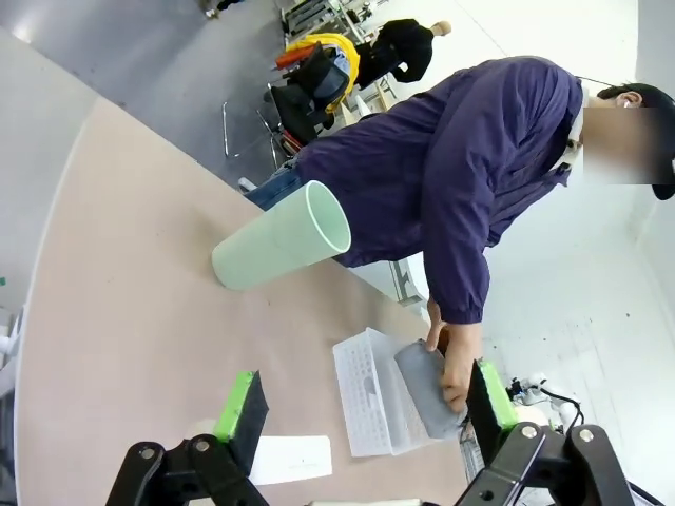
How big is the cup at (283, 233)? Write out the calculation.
True size ~ 17.5 cm
Endpoints: (211, 260), (343, 211)
Size in pixels = sqrt((343 - 211)**2 + (260 - 211)**2) = 141 px
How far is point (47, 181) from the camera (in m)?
0.288
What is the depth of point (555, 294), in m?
3.382
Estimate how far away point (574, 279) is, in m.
3.342
